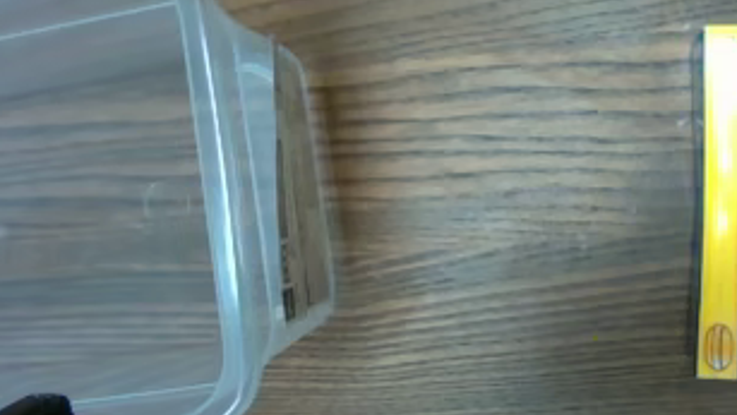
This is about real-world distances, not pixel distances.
From the spot at pixel column 301, row 164 to the spot at pixel column 8, row 46 it is 4.3 inches.
The range from the camera to the spot at pixel column 469, row 85 is 11.3 inches.
In camera coordinates, the spot at pixel column 301, row 164 has a depth of 11.8 inches.
Along the camera's viewing axis, the spot at pixel column 337, row 190 is 11.9 inches out.
The picture puts the spot at pixel column 8, row 46 at a depth of 10.9 inches.
The 3D distance between the spot at pixel column 469, row 85 and the spot at pixel column 675, row 214 comes to 3.4 inches.
